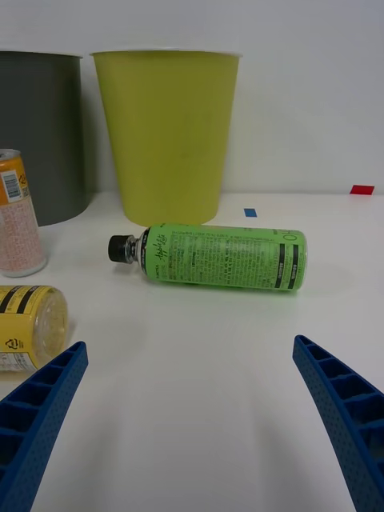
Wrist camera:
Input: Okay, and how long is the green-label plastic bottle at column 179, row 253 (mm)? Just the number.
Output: 204
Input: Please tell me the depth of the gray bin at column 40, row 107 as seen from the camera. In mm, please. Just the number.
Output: 403
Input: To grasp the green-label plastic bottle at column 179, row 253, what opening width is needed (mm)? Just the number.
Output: 61
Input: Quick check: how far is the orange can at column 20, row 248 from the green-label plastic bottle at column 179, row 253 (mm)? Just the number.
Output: 178
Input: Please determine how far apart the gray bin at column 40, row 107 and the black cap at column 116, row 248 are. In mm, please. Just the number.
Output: 226
